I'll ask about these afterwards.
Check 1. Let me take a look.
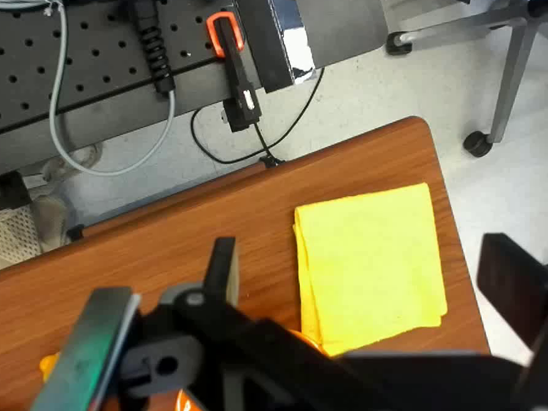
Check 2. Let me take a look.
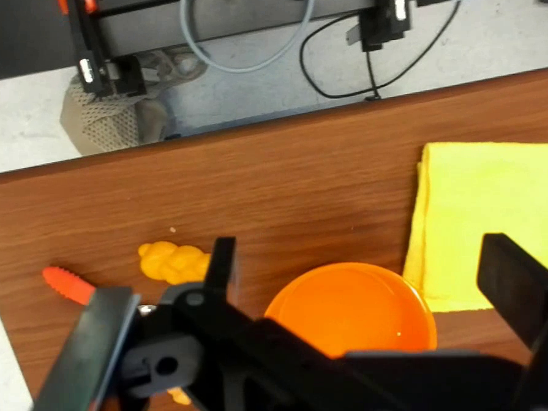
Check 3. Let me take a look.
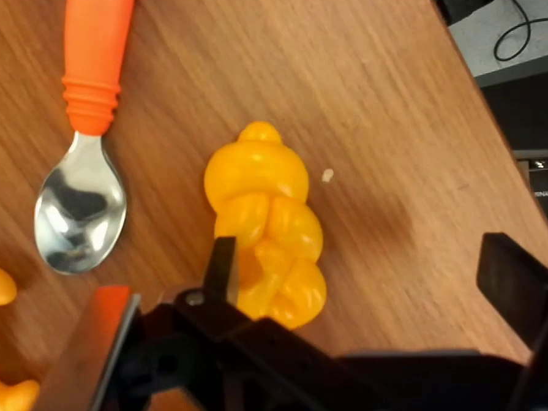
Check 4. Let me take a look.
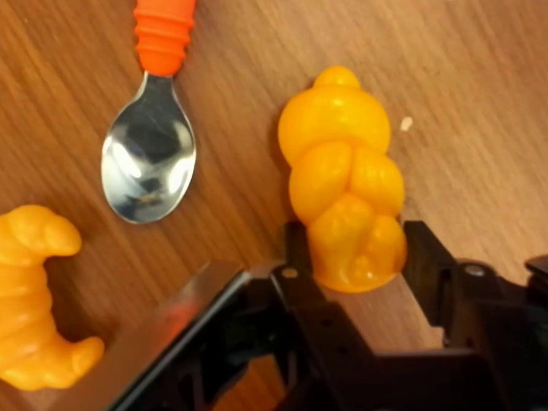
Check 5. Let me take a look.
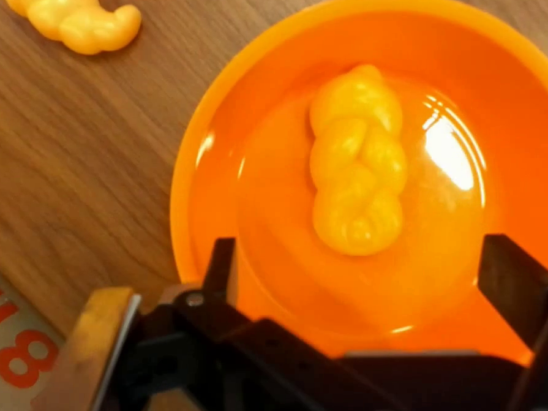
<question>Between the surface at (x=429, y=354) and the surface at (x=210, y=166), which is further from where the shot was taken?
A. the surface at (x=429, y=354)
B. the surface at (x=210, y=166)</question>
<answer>B</answer>
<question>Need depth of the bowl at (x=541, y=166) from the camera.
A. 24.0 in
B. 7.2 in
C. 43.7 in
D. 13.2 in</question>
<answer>B</answer>
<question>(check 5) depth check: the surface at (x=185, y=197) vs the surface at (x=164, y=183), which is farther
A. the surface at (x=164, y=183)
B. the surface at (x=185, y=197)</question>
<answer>A</answer>
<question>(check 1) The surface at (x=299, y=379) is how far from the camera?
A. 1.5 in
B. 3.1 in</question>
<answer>B</answer>
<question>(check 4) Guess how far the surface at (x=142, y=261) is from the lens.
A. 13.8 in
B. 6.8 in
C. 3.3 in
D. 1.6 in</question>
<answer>B</answer>
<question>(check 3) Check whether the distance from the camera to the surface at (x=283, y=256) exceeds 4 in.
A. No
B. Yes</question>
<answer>B</answer>
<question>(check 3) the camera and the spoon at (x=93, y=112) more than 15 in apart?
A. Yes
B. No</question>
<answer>B</answer>
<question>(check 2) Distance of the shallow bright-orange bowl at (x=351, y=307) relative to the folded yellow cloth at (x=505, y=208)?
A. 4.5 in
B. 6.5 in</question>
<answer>B</answer>
